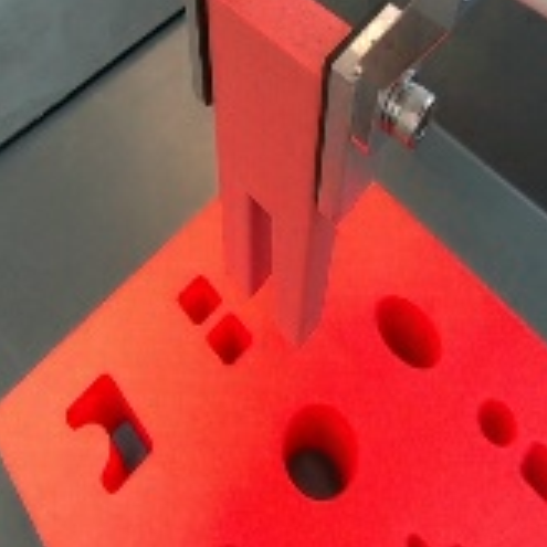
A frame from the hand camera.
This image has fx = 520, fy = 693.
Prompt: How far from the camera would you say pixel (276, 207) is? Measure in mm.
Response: Close to 154 millimeters.

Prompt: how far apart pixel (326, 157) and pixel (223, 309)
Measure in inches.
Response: Estimated: 6.3 inches.

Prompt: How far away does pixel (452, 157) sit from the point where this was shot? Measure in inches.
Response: Approximately 15.4 inches.

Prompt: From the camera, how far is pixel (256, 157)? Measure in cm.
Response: Depth: 14.8 centimeters.

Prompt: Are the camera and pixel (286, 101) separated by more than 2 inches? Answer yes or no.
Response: yes

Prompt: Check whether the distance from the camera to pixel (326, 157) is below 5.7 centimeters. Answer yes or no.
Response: no

